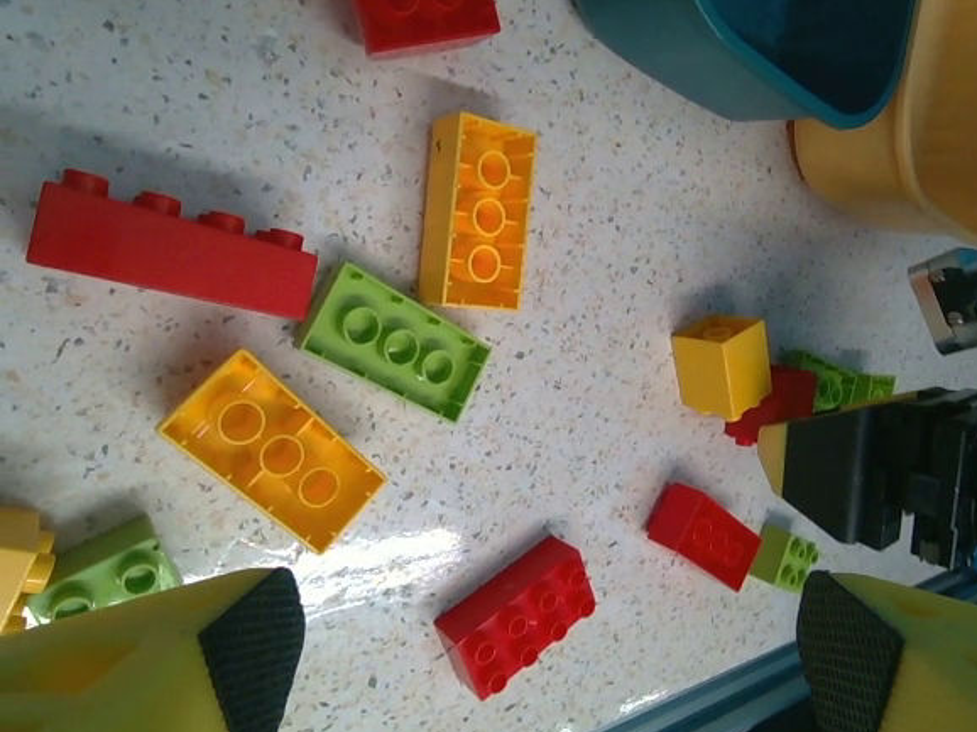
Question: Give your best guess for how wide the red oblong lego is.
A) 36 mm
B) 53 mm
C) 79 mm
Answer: A)

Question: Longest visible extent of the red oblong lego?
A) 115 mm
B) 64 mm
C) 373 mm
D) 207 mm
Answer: B)

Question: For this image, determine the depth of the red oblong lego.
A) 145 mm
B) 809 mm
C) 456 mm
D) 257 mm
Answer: D)

